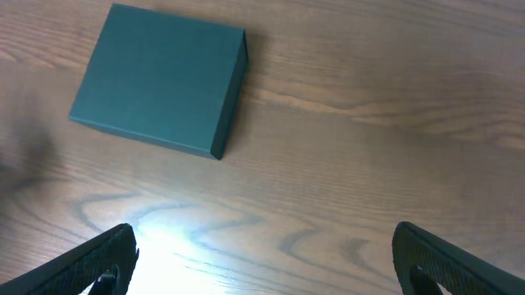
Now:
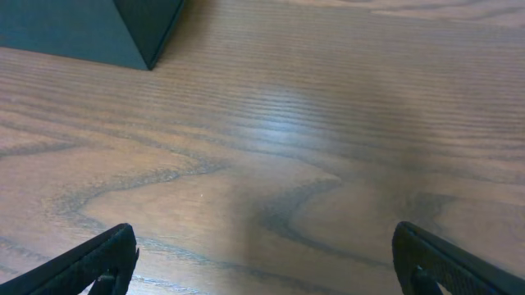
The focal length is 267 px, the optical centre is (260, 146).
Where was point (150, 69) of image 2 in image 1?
[220, 159]
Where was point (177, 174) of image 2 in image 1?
[239, 223]
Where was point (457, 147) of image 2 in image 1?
[378, 215]
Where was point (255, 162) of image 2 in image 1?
[276, 218]
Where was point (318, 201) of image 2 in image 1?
[304, 240]
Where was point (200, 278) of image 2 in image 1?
[251, 270]
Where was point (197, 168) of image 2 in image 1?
[248, 220]
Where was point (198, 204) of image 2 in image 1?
[249, 238]
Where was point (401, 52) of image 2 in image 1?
[363, 152]
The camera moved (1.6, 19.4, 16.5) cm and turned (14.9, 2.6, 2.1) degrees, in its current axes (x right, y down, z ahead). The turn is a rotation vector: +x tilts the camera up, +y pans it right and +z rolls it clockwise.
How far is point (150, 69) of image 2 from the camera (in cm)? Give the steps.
Match in image 1: (220, 159)
Lens distortion: small
With the camera's turn undone = (220, 159) rotated by (-14.9, -2.6, -2.1) degrees = (207, 233)
Parallax in y = 233 - 69 = 164 px
Pixels from centre = 233 - 146 = 87 px
Depth = (focal length * move down - pixels from centre * move ahead) / parallax = (267 * 19.4 - 87 * 16.5) / 164 = (5179.8 - 1435.5) / 164 = 3744.3 / 164 = 22.8 cm
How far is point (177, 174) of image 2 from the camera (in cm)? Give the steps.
Match in image 1: (239, 223)
Lens distortion: small
With the camera's turn undone = (239, 223) rotated by (-14.9, -2.6, -2.1) degrees = (228, 308)
Parallax in y = 308 - 174 = 134 px
Pixels from centre = 308 - 146 = 162 px
Depth = (focal length * move down - pixels from centre * move ahead) / parallax = (267 * 19.4 - 162 * 16.5) / 134 = (5179.8 - 2673) / 134 = 2506.8 / 134 = 18.7 cm
